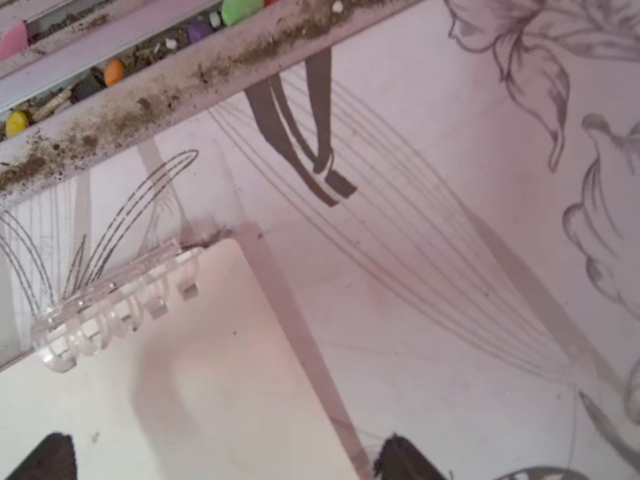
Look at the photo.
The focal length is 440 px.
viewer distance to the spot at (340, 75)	12.8 centimetres.
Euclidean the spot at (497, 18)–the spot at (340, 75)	4.8 centimetres.
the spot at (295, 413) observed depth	12.2 centimetres.
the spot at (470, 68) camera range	13.5 centimetres.
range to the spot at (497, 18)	13.6 centimetres.
